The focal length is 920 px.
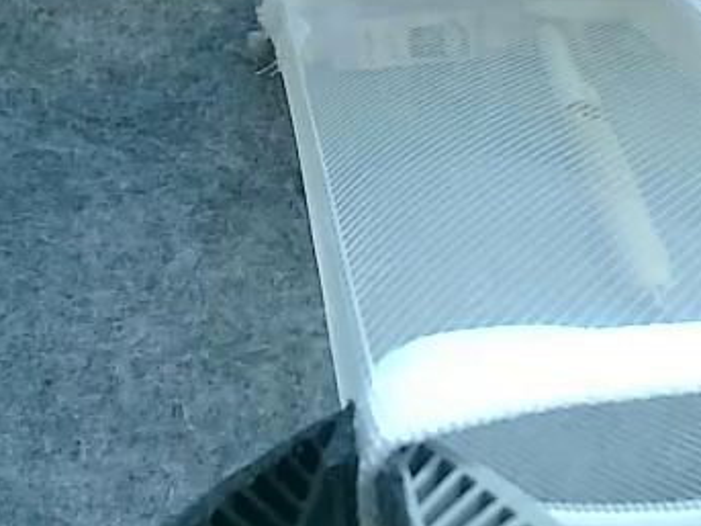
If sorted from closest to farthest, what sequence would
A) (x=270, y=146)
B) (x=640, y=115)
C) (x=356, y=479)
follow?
(x=356, y=479) < (x=640, y=115) < (x=270, y=146)

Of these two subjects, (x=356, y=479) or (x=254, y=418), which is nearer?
(x=356, y=479)

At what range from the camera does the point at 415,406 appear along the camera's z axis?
0.123 m

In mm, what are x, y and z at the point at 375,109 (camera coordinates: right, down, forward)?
(7, -43, 263)

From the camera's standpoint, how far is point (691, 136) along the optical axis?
0.245 meters

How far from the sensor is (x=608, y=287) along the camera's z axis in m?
0.216

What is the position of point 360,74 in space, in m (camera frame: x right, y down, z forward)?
(0.003, -0.055, 0.275)

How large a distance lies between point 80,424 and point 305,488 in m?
0.169

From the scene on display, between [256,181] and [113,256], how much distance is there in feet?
0.161

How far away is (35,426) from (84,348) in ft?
0.086

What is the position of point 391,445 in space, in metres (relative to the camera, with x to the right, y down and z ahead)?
(0.006, 0.025, 0.123)

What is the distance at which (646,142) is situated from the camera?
0.249 m

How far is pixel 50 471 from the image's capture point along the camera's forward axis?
0.882 feet

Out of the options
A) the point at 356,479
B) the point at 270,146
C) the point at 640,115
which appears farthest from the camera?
the point at 270,146

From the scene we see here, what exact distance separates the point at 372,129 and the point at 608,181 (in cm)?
6.5

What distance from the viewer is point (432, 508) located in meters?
0.112

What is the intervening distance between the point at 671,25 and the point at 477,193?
0.089 metres

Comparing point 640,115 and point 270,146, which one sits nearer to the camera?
point 640,115

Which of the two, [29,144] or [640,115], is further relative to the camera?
[29,144]

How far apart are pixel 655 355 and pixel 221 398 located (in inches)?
6.44

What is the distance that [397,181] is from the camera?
241 millimetres

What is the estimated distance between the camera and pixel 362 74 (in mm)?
275

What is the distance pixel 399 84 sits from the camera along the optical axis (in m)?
0.269
